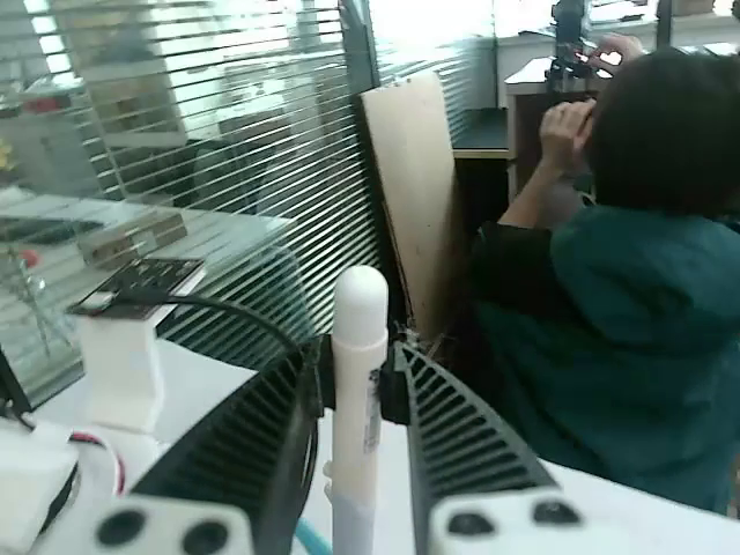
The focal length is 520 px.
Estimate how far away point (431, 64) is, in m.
1.327
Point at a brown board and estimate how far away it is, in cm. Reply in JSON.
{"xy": [405, 112], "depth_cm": 119.7}
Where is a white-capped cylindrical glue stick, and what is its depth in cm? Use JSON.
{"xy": [361, 291], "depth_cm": 12.3}
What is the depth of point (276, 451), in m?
0.094
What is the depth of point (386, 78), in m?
1.201
